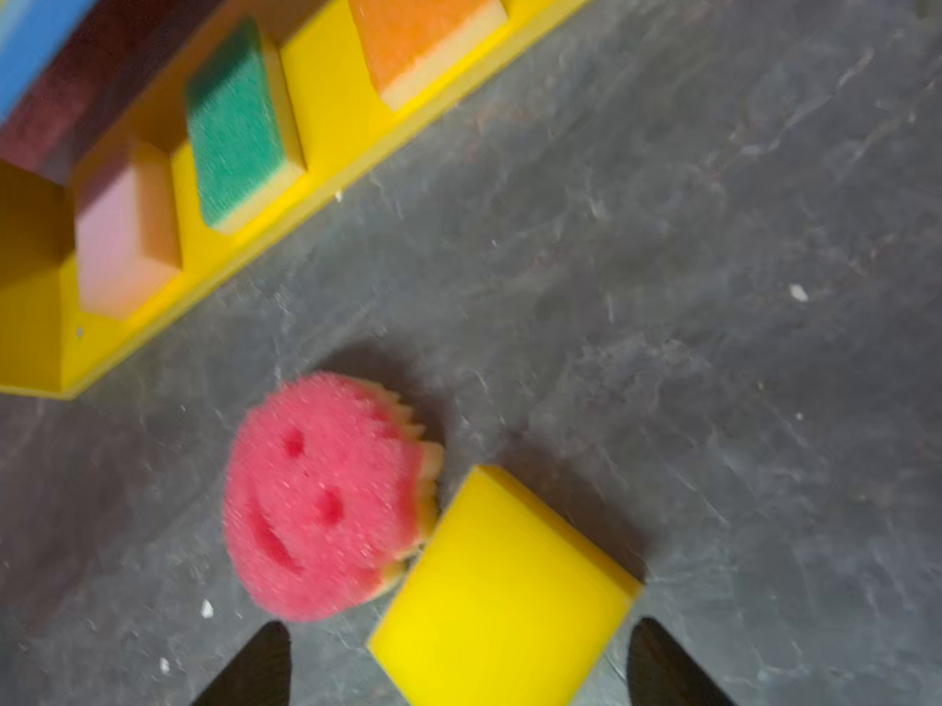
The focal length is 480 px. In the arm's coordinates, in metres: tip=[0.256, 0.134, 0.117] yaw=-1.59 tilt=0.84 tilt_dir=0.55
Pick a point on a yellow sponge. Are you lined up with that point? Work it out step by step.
Yellow sponge: at (511, 606)
Going straight down, the gripper lands at: (565, 580)
Error right in the image ≈ -0.020 m
Error up in the image ≈ -0.009 m
Image right, in the arm's axes = (cos(yaw), sin(yaw)) = (cos(-1.59), sin(-1.59)) = (-0.019, -1.000)
Image up, in the arm's axes = (-sin(yaw), cos(yaw)) = (1.000, -0.019)
Move = error right · image right + error up · image up = -0.020 · (-0.019, -1.000) + (-0.009) · (1.000, -0.019) = (-0.009, 0.020) m
Goal = tip + move = (0.256, 0.134) + (-0.009, 0.020) = (0.247, 0.154) m
Distance to move = √((-0.009)² + 0.020²) = 0.022 m
Lined up (within 0.02 m)? 0.022 ≥ 0.02, so no
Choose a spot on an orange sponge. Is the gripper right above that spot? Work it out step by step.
Orange sponge: at (425, 5)
Going straight down, the gripper lands at: (565, 580)
Error right in the image ≈ -0.055 m
Error up in the image ≈ 0.241 m
Image right, in the arm's axes = (cos(yaw), sin(yaw)) = (cos(-1.59), sin(-1.59)) = (-0.019, -1.000)
Image up, in the arm's axes = (-sin(yaw), cos(yaw)) = (1.000, -0.019)
Move = error right · image right + error up · image up = -0.055 · (-0.019, -1.000) + 0.241 · (1.000, -0.019) = (0.242, 0.050) m
Goal = tip + move = (0.256, 0.134) + (0.242, 0.050) = (0.498, 0.184) m
Distance to move = √(0.242² + 0.050²) = 0.247 m
Lined up (within 0.02 m)? 0.247 ≥ 0.02, so no
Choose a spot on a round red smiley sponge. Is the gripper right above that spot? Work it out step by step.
Round red smiley sponge: at (330, 493)
Going straight down, the gripper lands at: (565, 580)
Error right in the image ≈ -0.100 m
Error up in the image ≈ 0.026 m
Image right, in the arm's axes = (cos(yaw), sin(yaw)) = (cos(-1.59), sin(-1.59)) = (-0.019, -1.000)
Image up, in the arm's axes = (-sin(yaw), cos(yaw)) = (1.000, -0.019)
Move = error right · image right + error up · image up = -0.100 · (-0.019, -1.000) + 0.026 · (1.000, -0.019) = (0.028, 0.100) m
Goal = tip + move = (0.256, 0.134) + (0.028, 0.100) = (0.284, 0.234) m
Distance to move = √(0.028² + 0.100²) = 0.104 m
Lined up (within 0.02 m)? 0.104 ≥ 0.02, so no
